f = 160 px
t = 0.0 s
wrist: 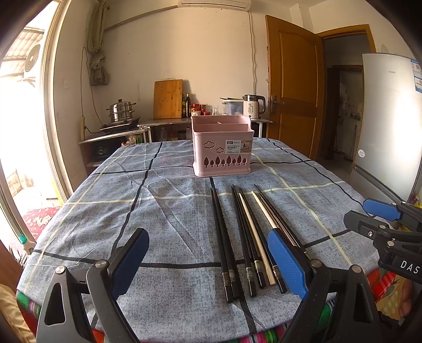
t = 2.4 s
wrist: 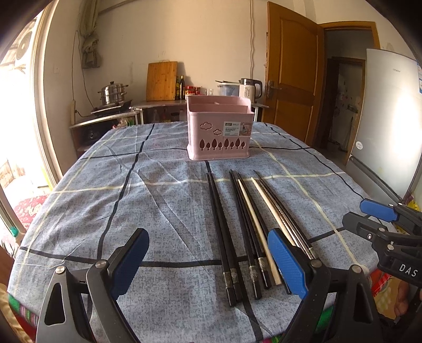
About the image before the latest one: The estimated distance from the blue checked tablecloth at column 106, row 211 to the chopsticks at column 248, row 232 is 0.262 meters.
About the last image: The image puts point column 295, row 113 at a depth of 1.438 meters.
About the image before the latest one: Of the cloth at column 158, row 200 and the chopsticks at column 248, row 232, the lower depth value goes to the chopsticks.
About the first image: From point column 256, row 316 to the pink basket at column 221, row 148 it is 0.335 meters.
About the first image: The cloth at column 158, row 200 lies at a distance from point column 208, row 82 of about 1.661 meters.
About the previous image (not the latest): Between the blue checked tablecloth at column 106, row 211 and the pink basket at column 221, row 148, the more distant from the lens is the pink basket.
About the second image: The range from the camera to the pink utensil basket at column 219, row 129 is 0.332 meters.
